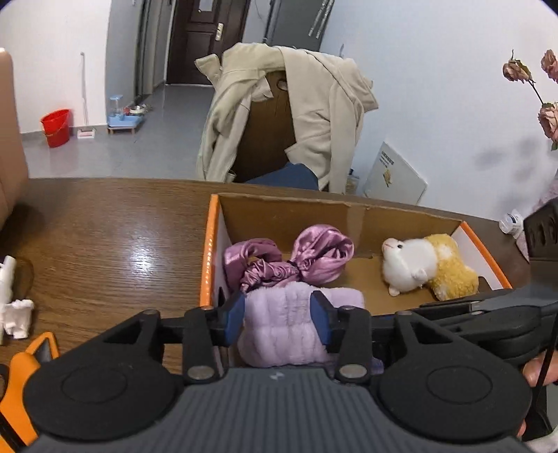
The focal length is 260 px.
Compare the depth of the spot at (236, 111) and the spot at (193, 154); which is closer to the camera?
The spot at (236, 111).
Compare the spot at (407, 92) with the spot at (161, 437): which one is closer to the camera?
The spot at (161, 437).
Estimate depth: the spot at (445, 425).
Roughly 0.034 metres.
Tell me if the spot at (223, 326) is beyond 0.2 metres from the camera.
Nope.
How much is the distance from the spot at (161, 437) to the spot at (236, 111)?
Roughly 0.804 metres.
